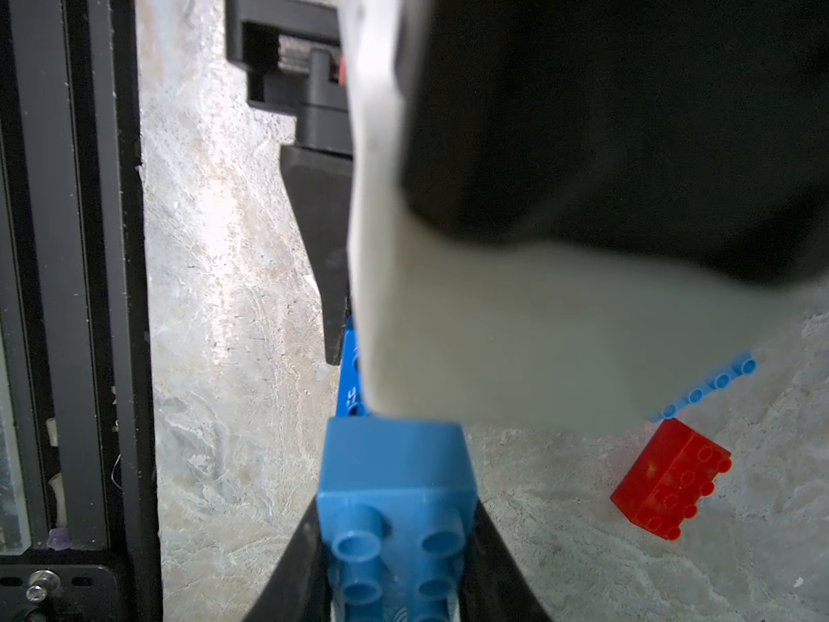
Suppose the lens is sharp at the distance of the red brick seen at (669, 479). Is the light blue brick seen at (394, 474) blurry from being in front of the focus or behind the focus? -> In front of the focus.
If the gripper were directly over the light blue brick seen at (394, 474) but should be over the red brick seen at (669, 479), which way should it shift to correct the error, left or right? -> Right.
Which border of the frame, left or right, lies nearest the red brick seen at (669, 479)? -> Right.
